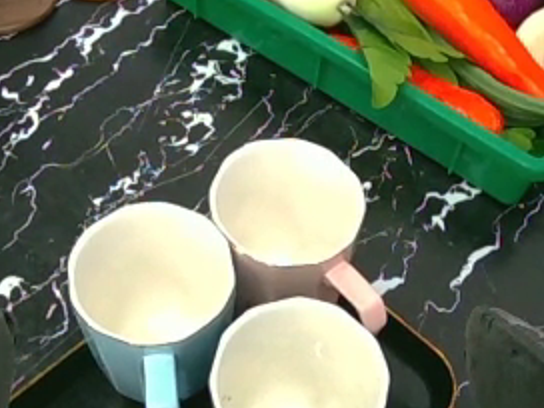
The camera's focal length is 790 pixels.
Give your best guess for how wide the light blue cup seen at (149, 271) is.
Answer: My estimate is 7.9 cm.
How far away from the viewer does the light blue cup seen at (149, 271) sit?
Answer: The depth is 41.5 cm.
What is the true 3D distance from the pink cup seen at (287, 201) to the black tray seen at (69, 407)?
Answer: Just about 17.7 cm.
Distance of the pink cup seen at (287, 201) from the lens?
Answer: 43.9 cm or so.
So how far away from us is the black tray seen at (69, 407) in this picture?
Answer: The depth is 46.2 cm.
